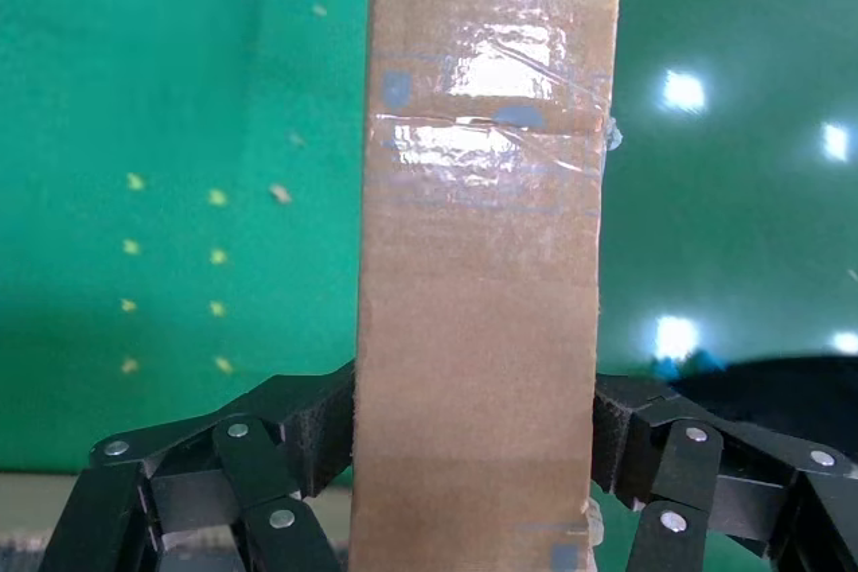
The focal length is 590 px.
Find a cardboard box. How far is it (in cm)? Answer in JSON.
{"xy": [488, 67], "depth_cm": 12.2}
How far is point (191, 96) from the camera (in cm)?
55.0
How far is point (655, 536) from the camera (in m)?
0.084
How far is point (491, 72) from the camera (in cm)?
12.2
